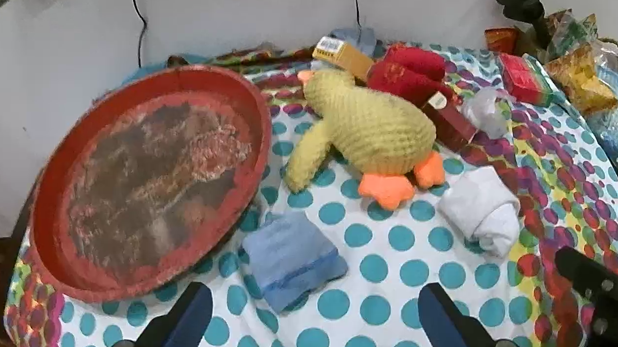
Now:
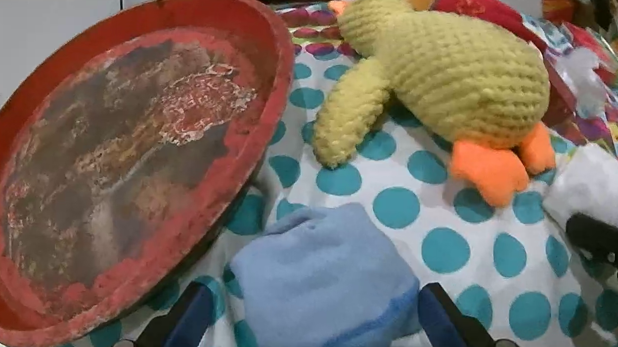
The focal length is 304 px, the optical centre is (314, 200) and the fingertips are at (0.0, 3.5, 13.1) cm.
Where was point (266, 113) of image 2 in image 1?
[258, 163]
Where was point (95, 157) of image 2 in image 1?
[147, 189]
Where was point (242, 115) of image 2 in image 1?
[243, 163]
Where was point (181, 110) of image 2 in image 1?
[204, 158]
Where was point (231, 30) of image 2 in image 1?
[231, 96]
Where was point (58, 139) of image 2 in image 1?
[112, 175]
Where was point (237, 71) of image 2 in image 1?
[238, 131]
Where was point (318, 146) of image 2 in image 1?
[287, 181]
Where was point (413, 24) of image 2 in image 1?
[342, 102]
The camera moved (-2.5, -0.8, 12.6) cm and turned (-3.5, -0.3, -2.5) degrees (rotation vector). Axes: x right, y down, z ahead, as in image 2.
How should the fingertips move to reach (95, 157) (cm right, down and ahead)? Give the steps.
In image 1: (147, 189)
Lens distortion: too large to triangulate
Depth by eye ≈ 17.8 cm
Right of the camera ≈ -15.9 cm
Down from the camera ≈ -3.1 cm
From the fingertips = (right, down, depth) - fingertips = (-15.9, -3.1, 17.8) - (0.0, 3.5, 13.1) = (-15.9, -6.6, 4.7) cm
If I closed now, would that point be between the fingertips? no
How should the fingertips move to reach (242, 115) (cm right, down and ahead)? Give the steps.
In image 1: (243, 163)
Lens distortion: too large to triangulate
Depth by eye ≈ 18.5 cm
Right of the camera ≈ -4.6 cm
Down from the camera ≈ -5.4 cm
From the fingertips = (right, down, depth) - fingertips = (-4.6, -5.4, 18.5) - (0.0, 3.5, 13.1) = (-4.6, -8.9, 5.4) cm
If I closed now, would that point be between the fingertips? no
